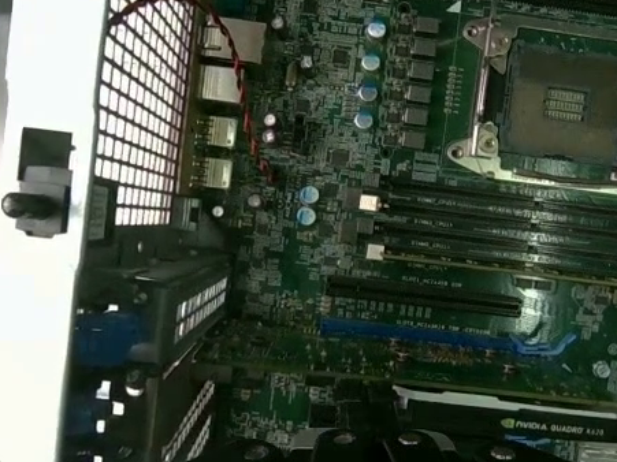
Input: Could you tell me how far apart the motherboard at <313, 110> and the gpu at <513, 421> really are? Use centimetres. Just the number.
Output: 15.5
Input: Please report the distance between the lens and the gpu at <513, 421>. Use centimetres. Just the number.
Output: 17.9
Input: Please report the distance between the lens and the motherboard at <313, 110>. Use centimetres. Just the number.
Output: 24.8
Input: In terms of distance from the camera, does the spot at <389, 253> exceed the spot at <152, 383>? (yes/no)
Output: yes
Input: Measure how much further back the spot at <323, 241> is relative to the spot at <558, 406>. Use centimetres. Just the number.
Output: 7.0
Input: So how far away from us is the spot at <608, 116> in this picture? Use centimetres. Just the number.
Output: 24.1
Input: In this image, is the spot at <305, 233> over 11cm away from the camera? (yes/no)
Output: yes
Input: Guess how far the spot at <593, 92> is from the lens. Use centimetres. Just the number.
Output: 24.1
